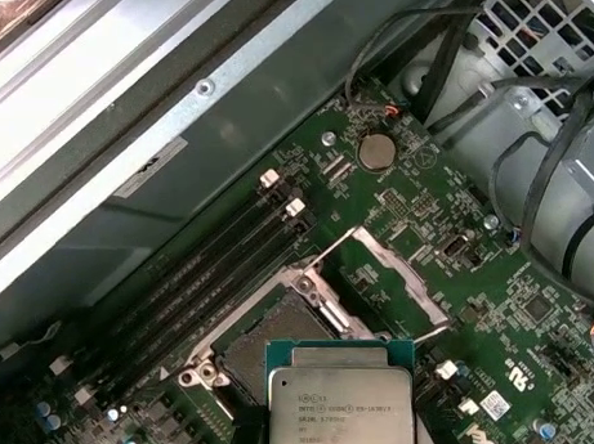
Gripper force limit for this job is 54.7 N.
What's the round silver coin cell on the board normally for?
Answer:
Keeping the clock and BIOS settings powered
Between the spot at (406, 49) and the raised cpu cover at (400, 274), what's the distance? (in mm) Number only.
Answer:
134
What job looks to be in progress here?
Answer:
Installing or removing a CPU
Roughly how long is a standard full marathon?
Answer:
About 42.2 km
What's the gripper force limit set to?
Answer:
54.7 N
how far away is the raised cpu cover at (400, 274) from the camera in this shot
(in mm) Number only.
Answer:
281
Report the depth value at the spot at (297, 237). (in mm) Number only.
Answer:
281
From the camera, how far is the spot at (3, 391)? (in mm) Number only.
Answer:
283
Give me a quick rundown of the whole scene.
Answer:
The view looks down into an open computer case with a green motherboard inside. An Intel processor is held at the bottom of the frame near an open socket, with black memory slots beside it. There's a round battery on the board, and dark cables and a perforated metal panel sit at the upper right.
